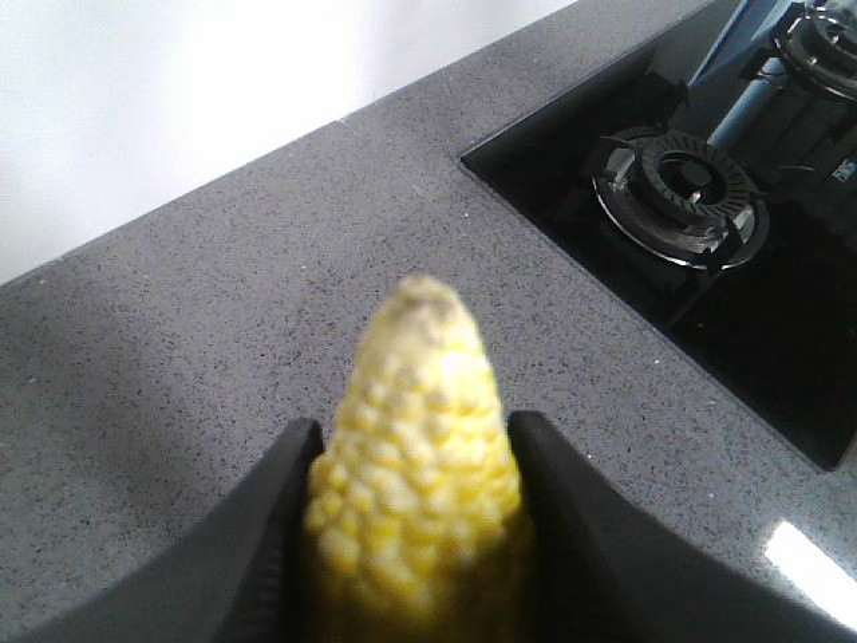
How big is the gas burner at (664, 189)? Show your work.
Physical size ≈ 18.2 cm
Opposite edges: (593, 149), (761, 244)
Size in the image = sqrt((761 - 593)^2 + (244 - 149)^2) = 193 px
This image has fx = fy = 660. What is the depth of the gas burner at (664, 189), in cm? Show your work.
Distance = focal length * physical size / size in the image = 660 * 18.2 / 193 = 62.2 cm
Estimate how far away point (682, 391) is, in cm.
52.2
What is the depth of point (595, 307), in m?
0.55
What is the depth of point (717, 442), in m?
0.50
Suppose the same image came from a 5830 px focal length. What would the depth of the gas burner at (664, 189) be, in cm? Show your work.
Distance = focal length * physical size / size in the image = 5830 * 18.2 / 193 = 549.8 cm
